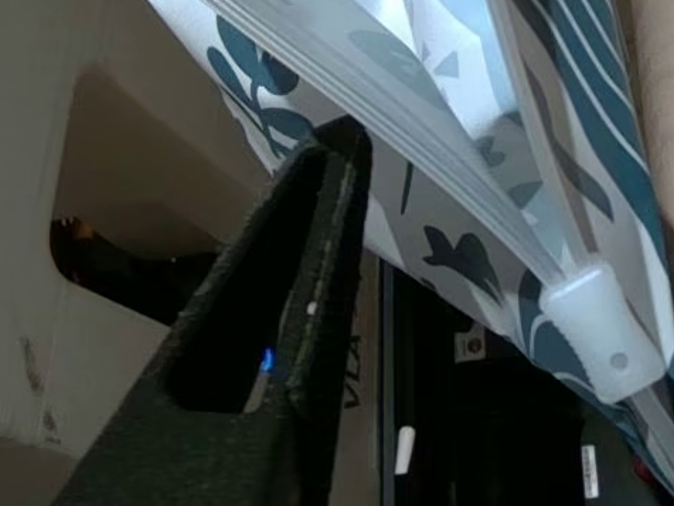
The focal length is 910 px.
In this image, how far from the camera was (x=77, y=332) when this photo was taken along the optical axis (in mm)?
246

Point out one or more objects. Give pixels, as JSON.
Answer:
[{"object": "zip slider", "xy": [601, 332]}]

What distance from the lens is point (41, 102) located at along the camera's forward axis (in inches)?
9.53

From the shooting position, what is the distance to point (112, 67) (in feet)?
0.89

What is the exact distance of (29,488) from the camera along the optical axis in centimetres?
26.3

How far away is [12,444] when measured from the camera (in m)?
0.23

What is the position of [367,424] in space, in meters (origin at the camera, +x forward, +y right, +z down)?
(0.400, 0.014, 0.071)

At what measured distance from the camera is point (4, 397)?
0.22 meters

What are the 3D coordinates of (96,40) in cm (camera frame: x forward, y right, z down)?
(26.5, -6.6, -6.0)

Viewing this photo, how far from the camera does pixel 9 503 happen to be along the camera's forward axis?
279 mm

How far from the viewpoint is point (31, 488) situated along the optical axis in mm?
263

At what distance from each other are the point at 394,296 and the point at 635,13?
0.620 feet

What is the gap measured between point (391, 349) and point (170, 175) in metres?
0.14
